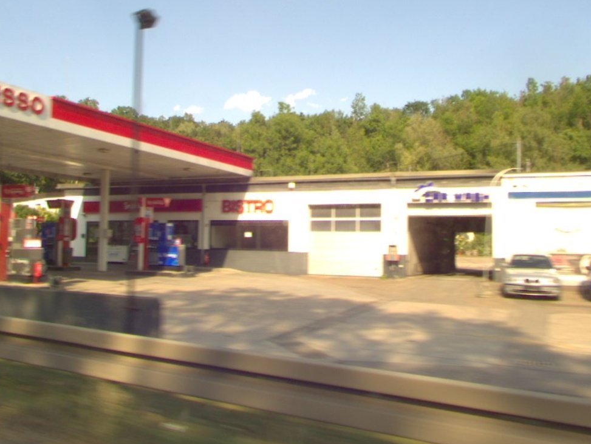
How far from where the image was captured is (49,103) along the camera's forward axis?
17.2 meters

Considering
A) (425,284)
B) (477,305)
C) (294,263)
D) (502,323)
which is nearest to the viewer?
(502,323)

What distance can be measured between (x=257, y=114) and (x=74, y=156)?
2029 inches

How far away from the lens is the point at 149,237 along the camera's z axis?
25465 millimetres

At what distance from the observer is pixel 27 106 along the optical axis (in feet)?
54.1

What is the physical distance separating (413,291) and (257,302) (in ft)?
22.7

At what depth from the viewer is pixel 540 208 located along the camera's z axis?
2403 cm

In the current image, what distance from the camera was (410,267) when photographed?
2741 centimetres

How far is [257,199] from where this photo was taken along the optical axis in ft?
94.6

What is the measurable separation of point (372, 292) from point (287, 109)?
56.6 m

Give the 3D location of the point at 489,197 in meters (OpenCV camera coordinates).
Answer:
(7.82, -0.94, 24.45)

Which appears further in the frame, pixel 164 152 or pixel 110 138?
pixel 164 152

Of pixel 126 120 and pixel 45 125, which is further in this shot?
pixel 126 120

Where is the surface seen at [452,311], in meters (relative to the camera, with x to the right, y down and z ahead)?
(4.32, 2.36, 16.74)

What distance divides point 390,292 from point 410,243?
6768 millimetres

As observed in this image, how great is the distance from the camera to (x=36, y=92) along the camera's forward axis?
16769 mm

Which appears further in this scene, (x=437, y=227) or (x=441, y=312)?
(x=437, y=227)

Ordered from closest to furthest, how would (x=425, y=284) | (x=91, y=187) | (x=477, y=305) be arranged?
(x=477, y=305)
(x=425, y=284)
(x=91, y=187)

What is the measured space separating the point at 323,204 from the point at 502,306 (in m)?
11.1

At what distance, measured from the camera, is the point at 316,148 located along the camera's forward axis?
76.9m

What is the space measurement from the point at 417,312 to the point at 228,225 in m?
14.9

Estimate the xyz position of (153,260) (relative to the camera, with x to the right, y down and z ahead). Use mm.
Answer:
(-6064, 1573, 25173)

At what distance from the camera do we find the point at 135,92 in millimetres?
8929
